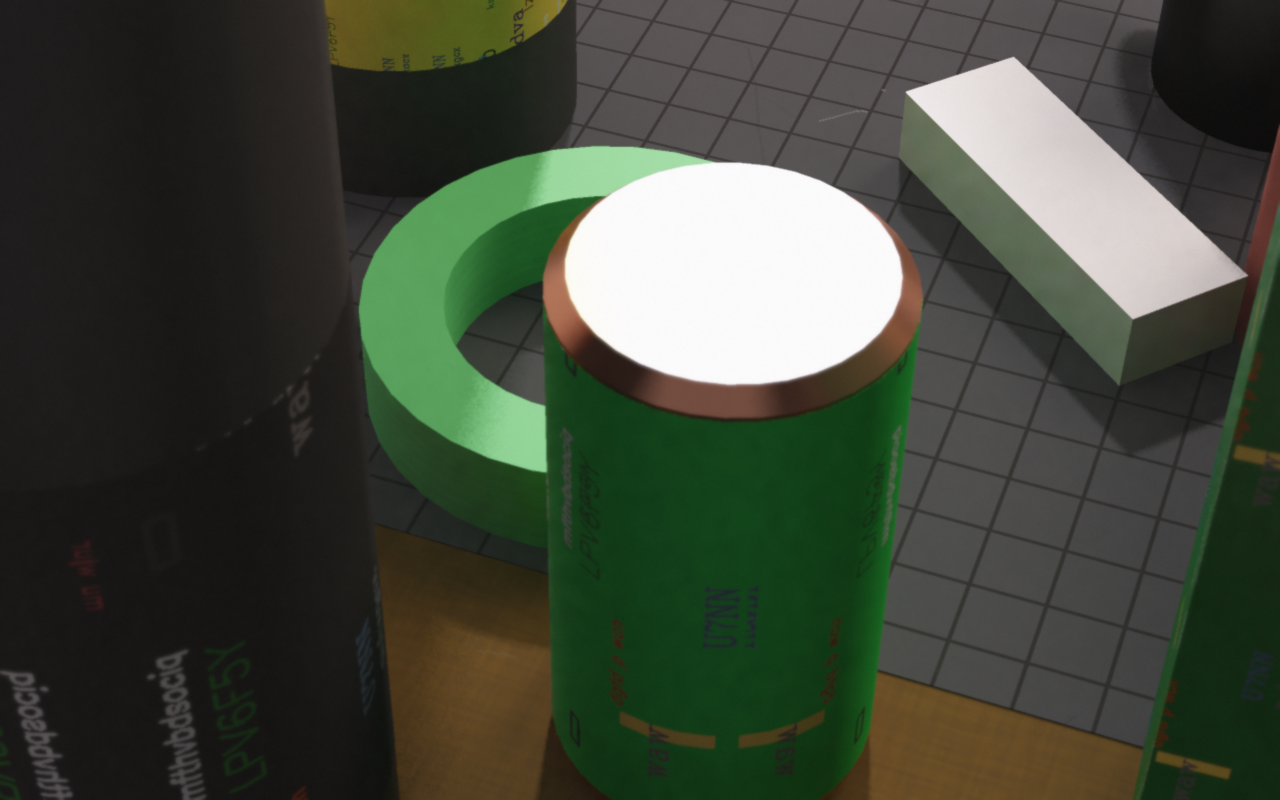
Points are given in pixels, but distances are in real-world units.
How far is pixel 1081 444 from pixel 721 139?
13.9 cm

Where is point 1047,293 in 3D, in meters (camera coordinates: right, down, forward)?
(0.099, -0.026, 0.593)

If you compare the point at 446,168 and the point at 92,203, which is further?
the point at 446,168

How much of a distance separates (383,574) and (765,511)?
5.57 inches

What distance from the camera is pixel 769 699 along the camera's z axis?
0.45 metres

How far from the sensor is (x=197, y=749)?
0.38 meters

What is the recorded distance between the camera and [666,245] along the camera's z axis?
0.42 meters

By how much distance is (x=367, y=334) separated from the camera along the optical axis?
0.55 meters

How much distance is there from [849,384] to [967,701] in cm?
12.8

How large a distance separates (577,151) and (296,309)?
26.4 cm

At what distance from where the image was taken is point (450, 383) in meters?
0.54

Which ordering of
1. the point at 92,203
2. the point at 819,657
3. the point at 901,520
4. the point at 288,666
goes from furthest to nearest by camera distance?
the point at 901,520, the point at 819,657, the point at 288,666, the point at 92,203

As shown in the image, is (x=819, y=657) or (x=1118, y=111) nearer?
(x=819, y=657)

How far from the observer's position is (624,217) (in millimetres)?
429

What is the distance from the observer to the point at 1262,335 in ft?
1.13

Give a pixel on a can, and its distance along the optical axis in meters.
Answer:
(723, 480), 0.409 meters

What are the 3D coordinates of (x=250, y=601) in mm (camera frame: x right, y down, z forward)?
(-59, 30, 367)

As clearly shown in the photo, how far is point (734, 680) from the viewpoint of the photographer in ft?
1.46
